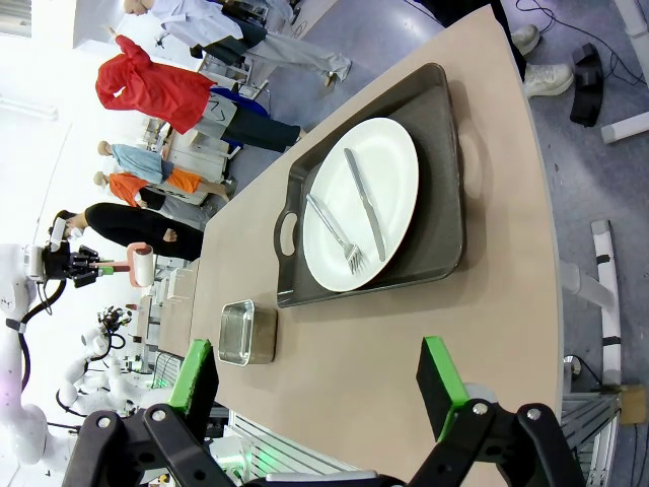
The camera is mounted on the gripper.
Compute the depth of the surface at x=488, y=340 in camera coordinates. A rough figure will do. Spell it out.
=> Thirty-two centimetres.
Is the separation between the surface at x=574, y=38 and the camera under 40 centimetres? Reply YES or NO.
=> NO.
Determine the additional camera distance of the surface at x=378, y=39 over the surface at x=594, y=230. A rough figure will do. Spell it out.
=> One hundred thirty-two centimetres.
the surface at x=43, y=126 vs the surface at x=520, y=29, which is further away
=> The surface at x=43, y=126.
